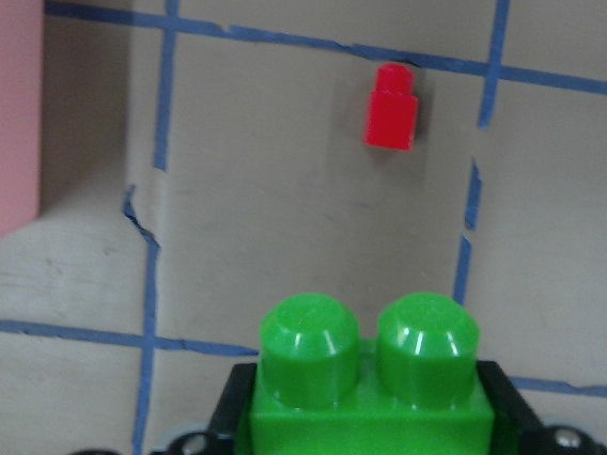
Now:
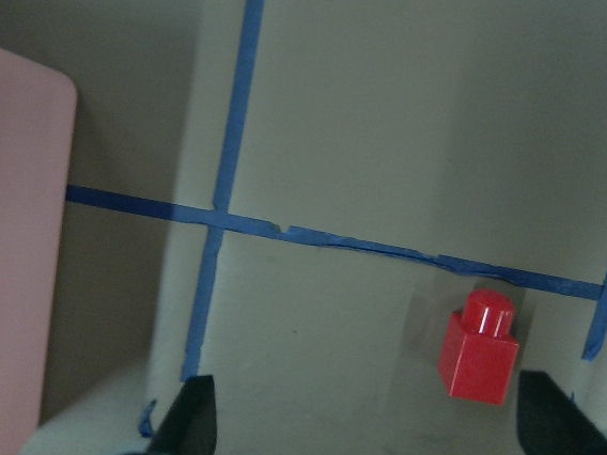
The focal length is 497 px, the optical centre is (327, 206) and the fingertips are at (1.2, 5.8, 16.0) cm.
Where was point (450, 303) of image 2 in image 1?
[366, 85]
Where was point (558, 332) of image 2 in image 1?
[456, 104]
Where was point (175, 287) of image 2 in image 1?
[141, 84]
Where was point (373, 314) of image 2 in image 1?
[305, 98]
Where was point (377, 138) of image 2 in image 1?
out of view
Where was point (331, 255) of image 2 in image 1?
[266, 49]
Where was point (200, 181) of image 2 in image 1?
out of view
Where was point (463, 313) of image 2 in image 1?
[374, 84]
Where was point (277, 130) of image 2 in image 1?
out of view
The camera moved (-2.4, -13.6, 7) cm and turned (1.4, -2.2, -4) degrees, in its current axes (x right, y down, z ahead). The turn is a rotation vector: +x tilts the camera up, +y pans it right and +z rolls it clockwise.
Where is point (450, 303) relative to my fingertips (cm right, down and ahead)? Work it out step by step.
Same point in image 1: (366, 85)
Lens distortion: small
Without the rotation = (366, 85) rotated by (-1.4, 2.2, 4) degrees = (393, 101)
Parallax in y = 101 - 303 = -202 px
Pixels from centre = 101 - 206 = -105 px
Depth = (focal length * move down - pixels from centre * move ahead) / parallax = (497 * (-13.6) - (-105) * 7) / (-202) = (-6759.2 - (-735)) / (-202) = -6024.2 / (-202) = 29.8 cm
Right of the camera = (x - centre x) * depth / focal length = (450 - 327) * 29.8 / 497 = 7.4 cm
Down from the camera = (y - centre y) * depth / focal length = (303 - 206) * 29.8 / 497 = 5.8 cm
From the fingertips = (right, down, depth) - fingertips = (7.4, 5.8, 29.8) - (1.2, 5.8, 16.0) = (6.2, 0.0, 13.8) cm
Between the fingers? no
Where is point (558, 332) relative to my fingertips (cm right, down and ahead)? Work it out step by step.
Same point in image 1: (456, 104)
Lens distortion: small
Without the rotation = (456, 104) rotated by (-1.4, 2.2, 4) degrees = (482, 125)
Parallax in y = 125 - 332 = -207 px
Pixels from centre = 125 - 206 = -81 px
Depth = (focal length * move down - pixels from centre * move ahead) / parallax = (497 * (-13.6) - (-81) * 7) / (-207) = (-6759.2 - (-567)) / (-207) = -6192.2 / (-207) = 29.9 cm
Right of the camera = (x - centre x) * depth / focal length = (558 - 327) * 29.9 / 497 = 13.9 cm
Down from the camera = (y - centre y) * depth / focal length = (332 - 206) * 29.9 / 497 = 7.6 cm
From the fingertips = (right, down, depth) - fingertips = (13.9, 7.6, 29.9) - (1.2, 5.8, 16.0) = (12.7, 1.8, 13.9) cm
Between the fingers? no
